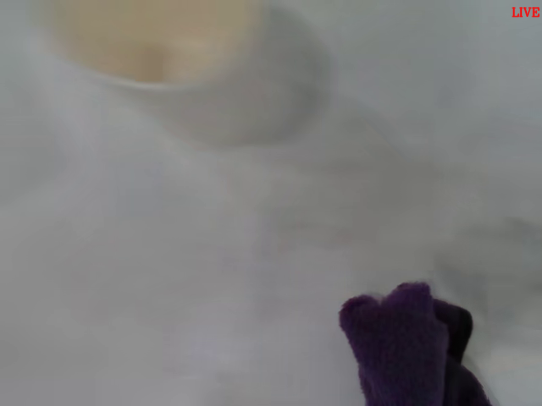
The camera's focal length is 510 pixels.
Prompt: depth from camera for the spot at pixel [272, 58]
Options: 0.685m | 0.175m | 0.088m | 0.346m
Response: 0.346m

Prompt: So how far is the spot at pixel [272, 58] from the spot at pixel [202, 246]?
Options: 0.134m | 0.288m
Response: 0.134m

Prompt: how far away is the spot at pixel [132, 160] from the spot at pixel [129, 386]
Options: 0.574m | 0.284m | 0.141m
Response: 0.141m

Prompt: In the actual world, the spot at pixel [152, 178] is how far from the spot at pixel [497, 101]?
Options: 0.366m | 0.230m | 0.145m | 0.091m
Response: 0.230m

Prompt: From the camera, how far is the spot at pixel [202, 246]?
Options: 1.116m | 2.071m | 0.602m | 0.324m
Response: 0.324m

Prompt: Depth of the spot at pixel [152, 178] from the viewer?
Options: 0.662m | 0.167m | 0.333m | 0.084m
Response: 0.333m

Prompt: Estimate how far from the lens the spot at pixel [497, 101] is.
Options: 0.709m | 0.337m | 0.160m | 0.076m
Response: 0.337m

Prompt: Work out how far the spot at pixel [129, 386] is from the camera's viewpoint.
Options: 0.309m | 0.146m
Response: 0.309m

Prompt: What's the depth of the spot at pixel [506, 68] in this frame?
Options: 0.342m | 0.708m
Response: 0.342m

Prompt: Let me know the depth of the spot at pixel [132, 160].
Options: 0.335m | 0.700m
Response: 0.335m

